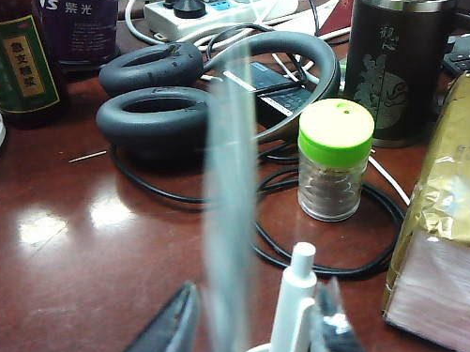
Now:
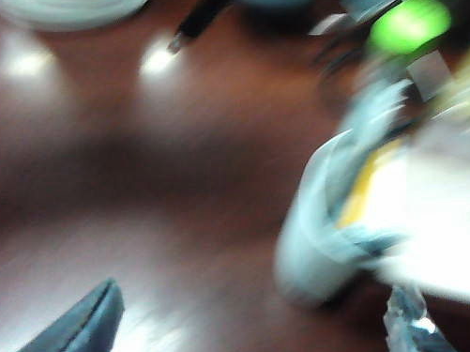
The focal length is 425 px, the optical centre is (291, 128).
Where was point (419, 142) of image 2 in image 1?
[403, 296]
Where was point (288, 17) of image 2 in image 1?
[186, 141]
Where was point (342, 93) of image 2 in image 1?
[277, 232]
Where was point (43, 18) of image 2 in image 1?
out of view
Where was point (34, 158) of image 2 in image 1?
out of view
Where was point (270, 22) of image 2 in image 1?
[163, 152]
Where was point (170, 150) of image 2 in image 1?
out of view
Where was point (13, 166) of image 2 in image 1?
out of view
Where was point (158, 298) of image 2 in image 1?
out of view
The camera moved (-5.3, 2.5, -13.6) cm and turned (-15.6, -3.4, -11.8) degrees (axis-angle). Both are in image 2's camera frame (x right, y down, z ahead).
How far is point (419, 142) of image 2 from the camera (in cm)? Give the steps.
Match in image 1: (403, 296)
Lens distortion: small
With the camera's turn undone = (403, 296) rotated by (15.6, 3.4, 11.8) degrees = (398, 195)
Disparity in y = 195 − 142 = 53 px
Pixels from centre = 195 − 128 = 67 px
Depth = (focal length × move down − pixels from centre × move ahead) ÷ disparity = (425 × 2.5 − 67 × (-13.6)) ÷ 53 = (1062.5 − (-911.2)) ÷ 53 = 1973.7 ÷ 53 = 37.2 cm
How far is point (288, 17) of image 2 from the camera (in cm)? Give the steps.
Match in image 1: (186, 141)
Lens distortion: small
With the camera's turn undone = (186, 141) rotated by (15.6, 3.4, 11.8) degrees = (221, 5)
Disparity in x = 221 − 288 = -67 px
Pixels from centre = 221 − 291 = -70 px
Depth = (focal length × move right − pixels from centre × move ahead) ÷ disparity = (425 × (-5.3) − (-70) × (-13.6)) ÷ (-67) = (-2252.5 − 952) ÷ (-67) = -3204.5 ÷ (-67) = 47.8 cm
